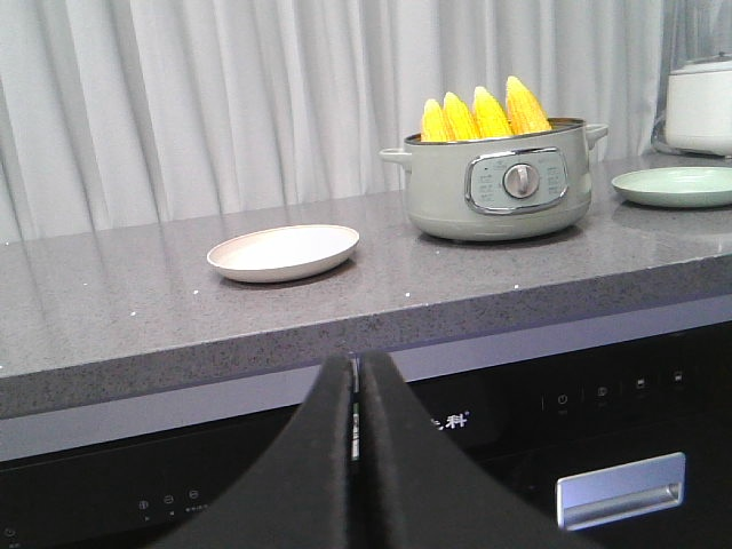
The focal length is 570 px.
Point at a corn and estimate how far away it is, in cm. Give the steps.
Location: (527, 117)
Edge pixels: (508, 111), (536, 100)
Size in the image = sqrt((536 - 508)**2 + (111 - 100)**2) = 30 px
True size ~ 4.2 cm
Distance = focal length * true size / size in the image = 570 * 4.2 / 30 = 79.8 cm
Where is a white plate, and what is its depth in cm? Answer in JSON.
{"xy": [280, 254], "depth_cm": 77.8}
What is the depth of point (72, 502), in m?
0.562
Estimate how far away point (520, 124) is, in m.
0.806
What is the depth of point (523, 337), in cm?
60.1
